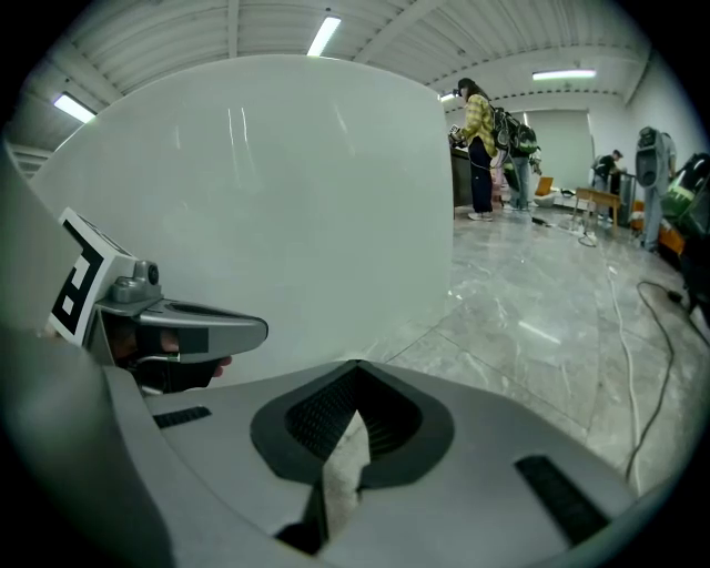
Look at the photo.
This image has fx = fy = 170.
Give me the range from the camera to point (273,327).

23.8cm.

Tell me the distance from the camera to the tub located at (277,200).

19.0cm.

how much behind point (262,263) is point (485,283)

29.4cm.

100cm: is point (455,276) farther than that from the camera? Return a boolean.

False

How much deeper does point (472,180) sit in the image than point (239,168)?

115.4cm.

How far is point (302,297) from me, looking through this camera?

24.9cm.

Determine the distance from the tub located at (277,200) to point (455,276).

61.4cm.

